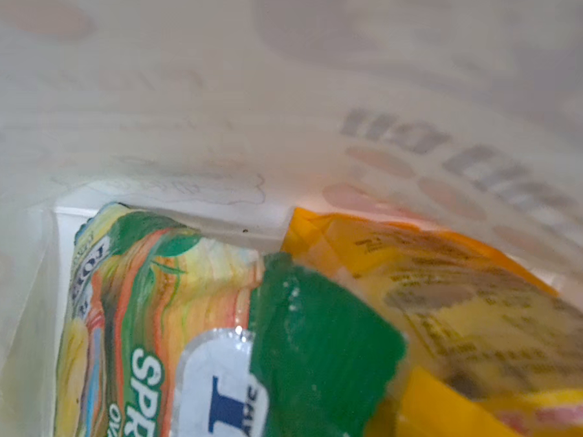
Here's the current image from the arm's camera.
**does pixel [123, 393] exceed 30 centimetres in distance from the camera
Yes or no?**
No

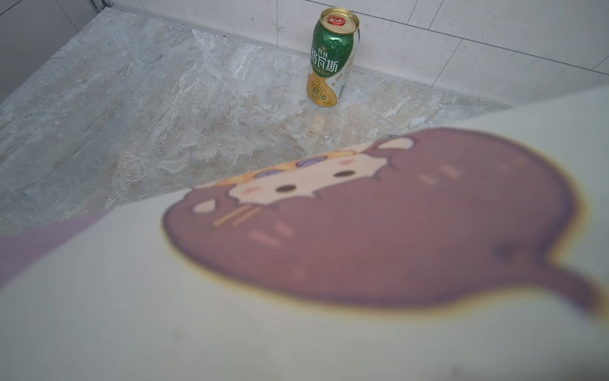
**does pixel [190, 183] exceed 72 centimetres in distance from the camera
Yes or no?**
No

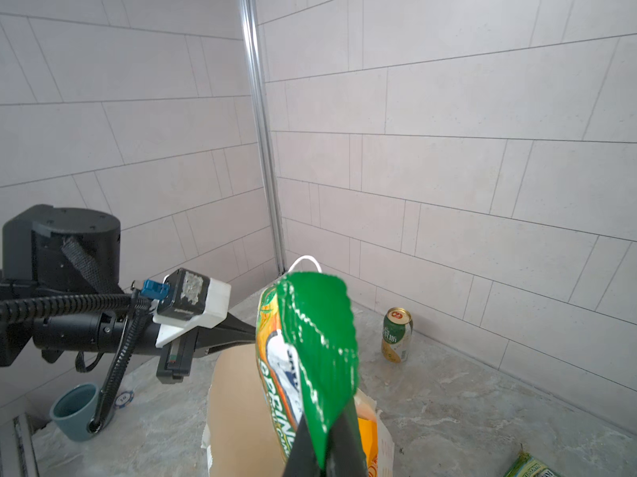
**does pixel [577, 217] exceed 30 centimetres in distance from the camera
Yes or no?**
Yes

